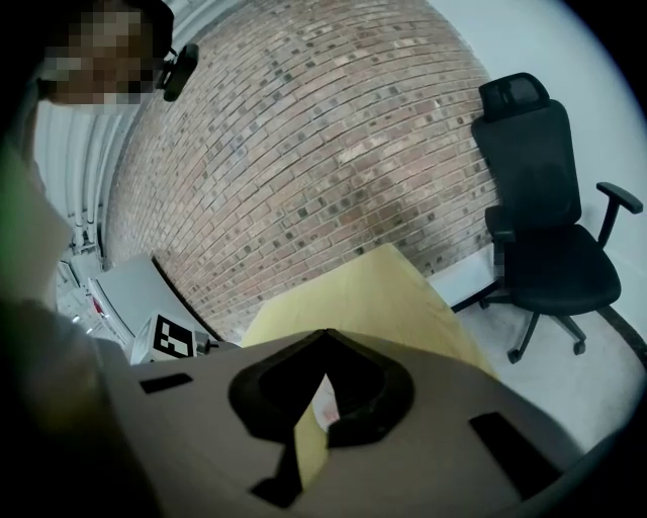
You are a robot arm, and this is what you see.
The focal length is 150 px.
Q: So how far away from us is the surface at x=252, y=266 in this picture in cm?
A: 83.5 cm.
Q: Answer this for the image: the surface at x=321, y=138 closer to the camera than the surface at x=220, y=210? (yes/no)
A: Yes.
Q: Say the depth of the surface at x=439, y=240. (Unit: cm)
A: 68.0 cm.
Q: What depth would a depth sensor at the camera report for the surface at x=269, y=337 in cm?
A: 40.6 cm.
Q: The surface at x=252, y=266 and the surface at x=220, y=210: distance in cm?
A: 36.0 cm.
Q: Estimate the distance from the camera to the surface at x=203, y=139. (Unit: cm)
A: 55.6 cm.
